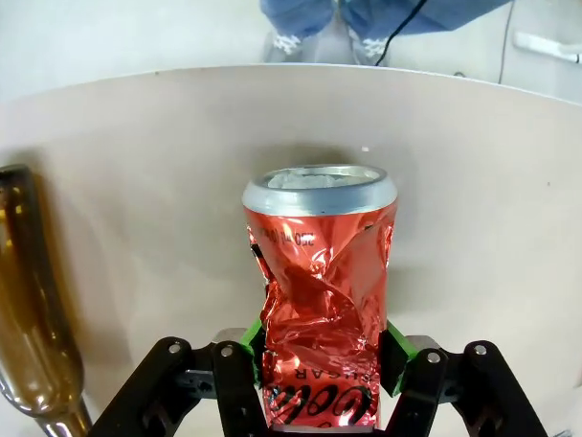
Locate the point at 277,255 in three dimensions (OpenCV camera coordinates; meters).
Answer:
(-0.004, 0.011, 0.104)

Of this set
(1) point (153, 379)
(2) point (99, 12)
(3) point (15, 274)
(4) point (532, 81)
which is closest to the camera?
(1) point (153, 379)

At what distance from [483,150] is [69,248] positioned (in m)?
0.201

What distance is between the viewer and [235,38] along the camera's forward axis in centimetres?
84.9

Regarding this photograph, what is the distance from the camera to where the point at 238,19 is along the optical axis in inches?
32.79

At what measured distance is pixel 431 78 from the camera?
0.131 meters

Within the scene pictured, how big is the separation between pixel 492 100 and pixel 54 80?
45.15 inches

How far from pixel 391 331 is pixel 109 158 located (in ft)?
0.436

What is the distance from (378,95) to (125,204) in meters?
0.116

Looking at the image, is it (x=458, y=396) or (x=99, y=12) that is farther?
(x=99, y=12)

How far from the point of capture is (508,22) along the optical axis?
0.875 m

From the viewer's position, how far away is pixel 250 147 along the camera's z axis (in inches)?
5.37

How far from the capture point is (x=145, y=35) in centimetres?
82.9

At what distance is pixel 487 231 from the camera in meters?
0.153

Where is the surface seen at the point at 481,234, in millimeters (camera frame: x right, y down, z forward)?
(94, 7, 153)

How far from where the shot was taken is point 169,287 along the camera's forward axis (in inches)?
5.97

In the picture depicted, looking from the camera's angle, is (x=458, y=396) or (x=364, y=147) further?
(x=364, y=147)

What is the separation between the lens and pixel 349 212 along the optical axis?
9.9cm

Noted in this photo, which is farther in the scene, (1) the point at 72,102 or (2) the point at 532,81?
(2) the point at 532,81

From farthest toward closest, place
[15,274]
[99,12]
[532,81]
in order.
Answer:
[532,81] → [99,12] → [15,274]

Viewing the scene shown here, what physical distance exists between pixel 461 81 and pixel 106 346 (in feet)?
0.716

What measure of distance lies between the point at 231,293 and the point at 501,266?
0.138 meters

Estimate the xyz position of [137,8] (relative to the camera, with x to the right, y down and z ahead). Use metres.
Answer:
(-0.440, -0.601, 0.798)
